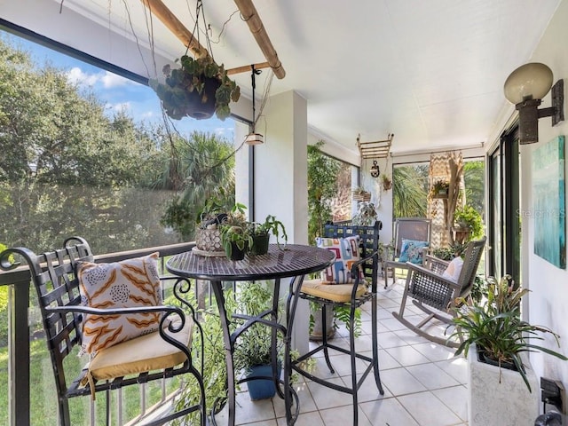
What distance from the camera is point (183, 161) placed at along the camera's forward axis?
204 cm

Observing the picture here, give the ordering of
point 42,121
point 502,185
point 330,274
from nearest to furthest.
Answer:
point 42,121 → point 330,274 → point 502,185

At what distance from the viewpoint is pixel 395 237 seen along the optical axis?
5312 mm

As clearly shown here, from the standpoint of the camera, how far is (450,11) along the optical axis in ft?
4.96

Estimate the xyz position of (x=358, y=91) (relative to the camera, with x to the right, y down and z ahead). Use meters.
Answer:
(0.67, -1.10, 2.59)

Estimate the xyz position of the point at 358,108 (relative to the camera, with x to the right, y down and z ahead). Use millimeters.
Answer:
(803, -1117, 3047)

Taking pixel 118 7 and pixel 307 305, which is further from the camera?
pixel 307 305

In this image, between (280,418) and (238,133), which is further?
(238,133)

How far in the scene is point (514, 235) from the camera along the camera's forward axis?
290 cm

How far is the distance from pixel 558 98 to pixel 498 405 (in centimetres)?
157

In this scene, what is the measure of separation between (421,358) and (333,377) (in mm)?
872

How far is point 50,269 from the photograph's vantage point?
1.13 m

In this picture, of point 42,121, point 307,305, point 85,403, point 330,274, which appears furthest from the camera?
point 307,305

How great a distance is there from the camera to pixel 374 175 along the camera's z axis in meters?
5.02

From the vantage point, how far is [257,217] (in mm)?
2660

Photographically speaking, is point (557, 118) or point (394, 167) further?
point (394, 167)

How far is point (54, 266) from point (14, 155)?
52 cm

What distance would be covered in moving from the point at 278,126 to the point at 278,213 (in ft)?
2.55

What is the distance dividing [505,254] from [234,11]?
142 inches

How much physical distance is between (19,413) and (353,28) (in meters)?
2.48

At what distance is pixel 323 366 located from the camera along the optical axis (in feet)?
7.86

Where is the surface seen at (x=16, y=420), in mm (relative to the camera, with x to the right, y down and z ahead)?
(-1123, 870, 1194)

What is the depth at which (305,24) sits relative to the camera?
1605mm
